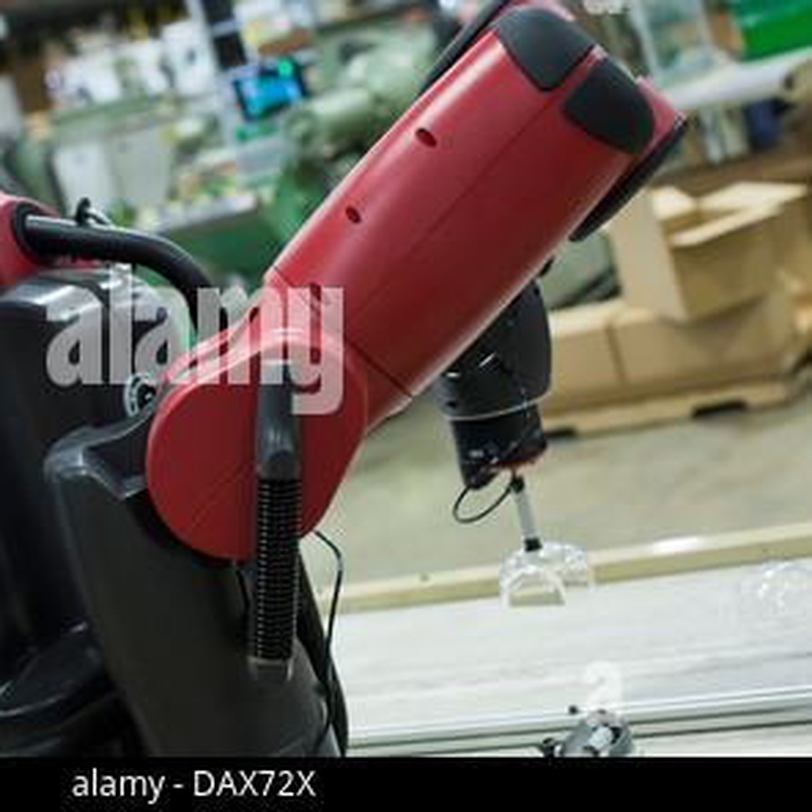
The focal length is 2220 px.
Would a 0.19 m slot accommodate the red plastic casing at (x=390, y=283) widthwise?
yes

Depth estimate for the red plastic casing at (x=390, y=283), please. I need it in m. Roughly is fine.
1.5 m from the camera.

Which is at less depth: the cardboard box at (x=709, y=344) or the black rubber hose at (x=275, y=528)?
The black rubber hose is the nearer one.

